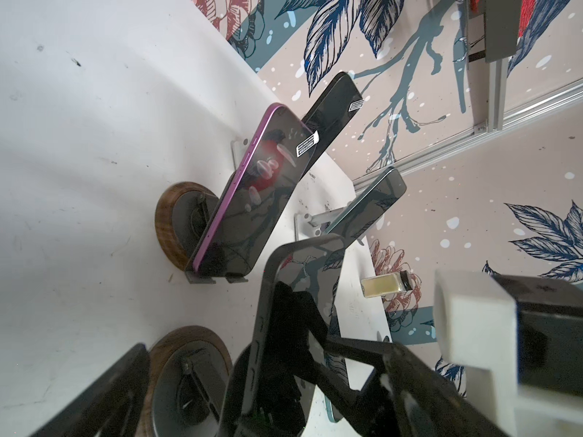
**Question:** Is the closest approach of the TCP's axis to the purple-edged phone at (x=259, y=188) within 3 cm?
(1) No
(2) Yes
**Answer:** (2) Yes

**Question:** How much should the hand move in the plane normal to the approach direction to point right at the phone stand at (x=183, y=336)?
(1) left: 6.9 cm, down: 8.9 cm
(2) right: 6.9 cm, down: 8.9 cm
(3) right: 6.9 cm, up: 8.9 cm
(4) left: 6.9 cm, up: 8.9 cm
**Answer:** (1) left: 6.9 cm, down: 8.9 cm

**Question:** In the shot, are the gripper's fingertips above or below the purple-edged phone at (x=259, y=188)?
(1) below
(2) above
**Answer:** (1) below

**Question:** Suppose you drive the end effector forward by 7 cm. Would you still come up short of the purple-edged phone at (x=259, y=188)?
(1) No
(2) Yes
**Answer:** (2) Yes

